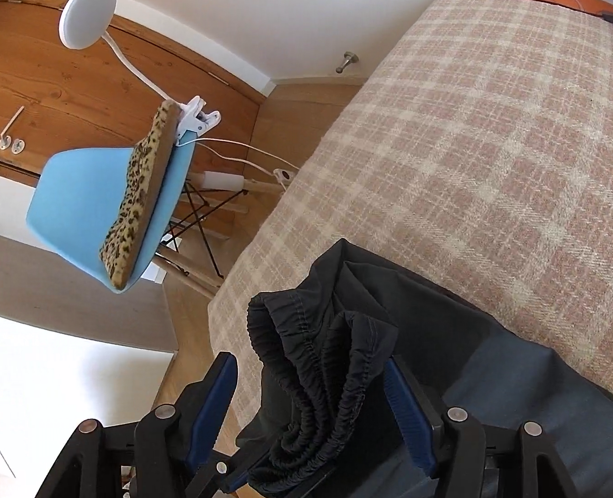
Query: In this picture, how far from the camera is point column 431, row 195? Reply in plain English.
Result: Roughly 165 mm.
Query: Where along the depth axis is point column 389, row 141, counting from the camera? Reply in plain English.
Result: It's 206 mm away.
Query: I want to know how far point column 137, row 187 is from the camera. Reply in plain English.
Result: Its depth is about 414 mm.
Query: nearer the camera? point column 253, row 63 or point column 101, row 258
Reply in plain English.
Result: I'd say point column 101, row 258.
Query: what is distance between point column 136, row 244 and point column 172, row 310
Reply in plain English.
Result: They're about 1045 mm apart.
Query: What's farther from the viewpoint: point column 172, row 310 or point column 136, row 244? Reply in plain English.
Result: Looks like point column 172, row 310.
